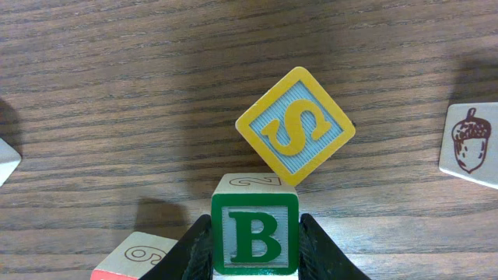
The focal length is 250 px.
pre-approach end effector alignment for the wooden cube at (254, 205) (centimeters):
right by 0.2, then up by 1.6
depth reading for the wooden cube at (254, 205) (centimeters):
8.3
